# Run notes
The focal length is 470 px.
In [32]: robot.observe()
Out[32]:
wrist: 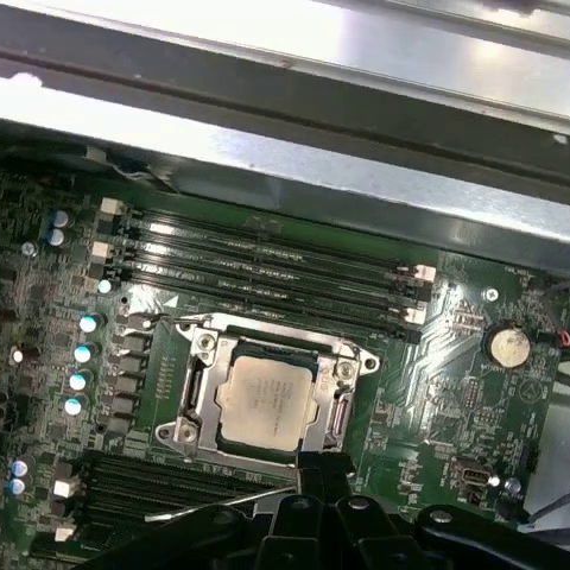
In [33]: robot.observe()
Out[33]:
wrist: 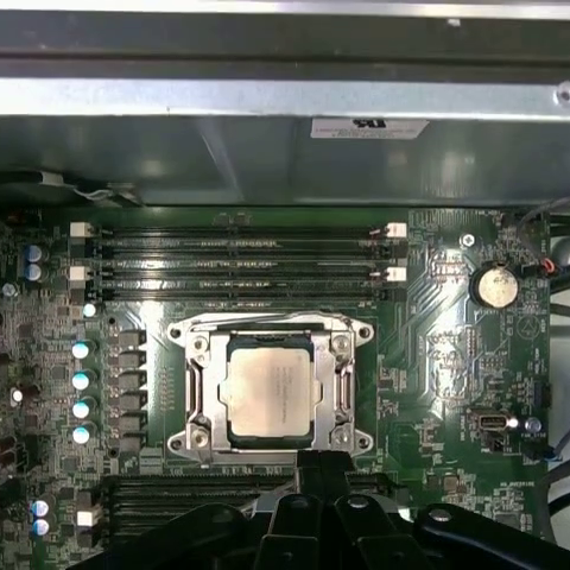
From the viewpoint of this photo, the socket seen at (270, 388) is 232 millimetres away.
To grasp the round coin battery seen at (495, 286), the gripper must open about 24 millimetres.
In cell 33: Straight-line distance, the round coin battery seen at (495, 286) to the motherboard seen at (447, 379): 53 millimetres.
